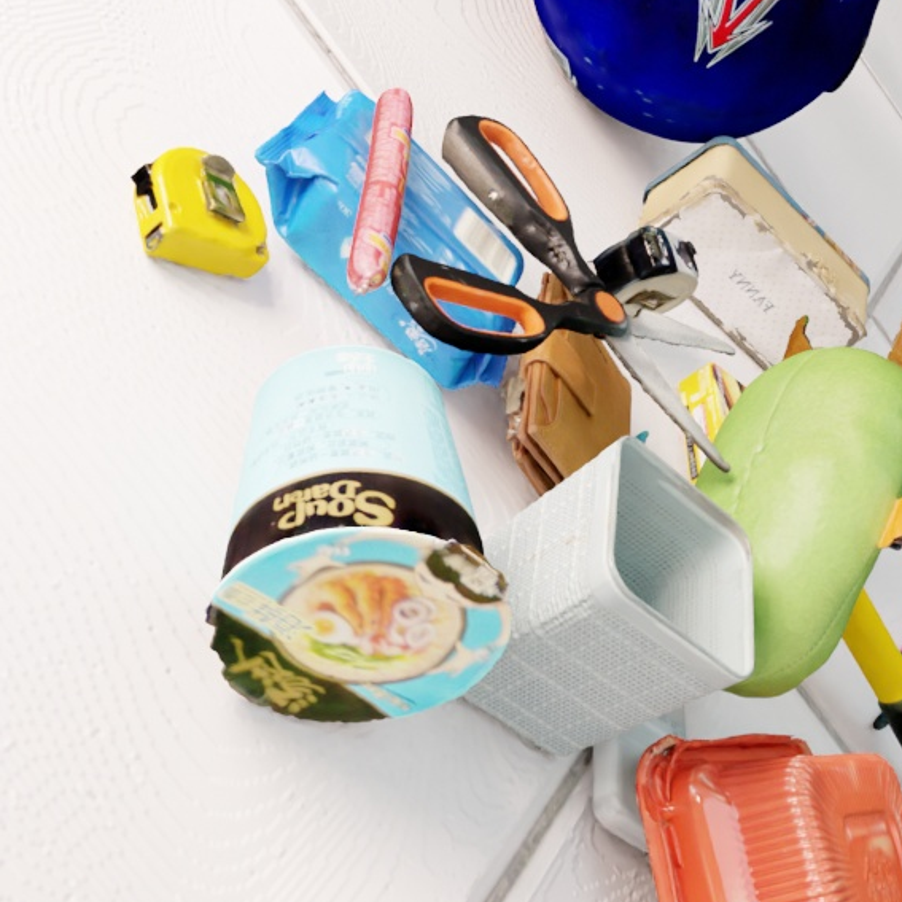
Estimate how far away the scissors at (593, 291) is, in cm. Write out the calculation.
Edges: (394, 292), (708, 437)
True size across the line of sight ≈ 17.0 cm
Size in pixels = √((708 − 394)² + (437 − 292)²) = 346 px
Focal length ≈ 1460 px
Distance from the camera = focal length × true size ÷ size in pixels = 1460 × 17.0 ÷ 346 = 71.7 cm
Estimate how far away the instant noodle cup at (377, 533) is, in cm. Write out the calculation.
Edges: (358, 345), (358, 721)
True size across the line of sight ≈ 14.6 cm
Size in pixels = 721 − 345 = 376 px
Distance from the camera = focal length × true size ÷ size in pixels = 1460 × 14.6 ÷ 376 = 56.7 cm
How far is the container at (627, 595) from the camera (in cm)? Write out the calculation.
Edges: (615, 441), (612, 739)
True size across the line of sight ≈ 13.1 cm
Size in pixels = √((615 − 612)² + (739 − 441)²) = 298 px
Distance from the camera = focal length × true size ÷ size in pixels = 1460 × 13.1 ÷ 298 = 64.2 cm
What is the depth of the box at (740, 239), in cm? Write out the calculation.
Edges: (680, 162), (852, 345)
True size across the line of sight ≈ 17.3 cm
Size in pixels = √((852 − 680)² + (345 − 162)²) = 251 px
Distance from the camera = focal length × true size ÷ size in pixels = 1460 × 17.3 ÷ 251 = 100.6 cm
